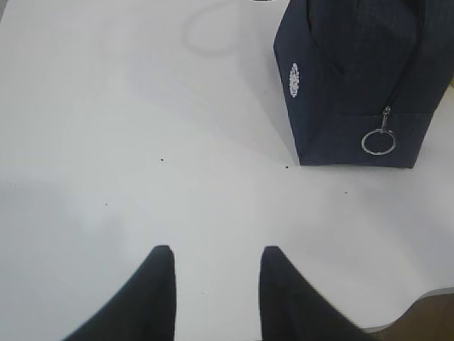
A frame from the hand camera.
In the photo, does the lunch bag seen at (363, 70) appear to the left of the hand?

no

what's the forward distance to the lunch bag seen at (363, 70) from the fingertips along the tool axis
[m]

Approx. 0.247 m.

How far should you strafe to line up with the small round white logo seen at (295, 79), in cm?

About 8.7 cm right, I think.

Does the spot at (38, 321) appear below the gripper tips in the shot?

Yes.

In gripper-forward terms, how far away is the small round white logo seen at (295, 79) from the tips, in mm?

Estimated 350 mm.

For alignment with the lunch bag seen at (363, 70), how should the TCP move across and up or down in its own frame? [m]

You'd move 0.121 m right and 0.022 m up.

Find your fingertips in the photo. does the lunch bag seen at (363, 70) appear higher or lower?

The lunch bag seen at (363, 70) is higher in the photo.

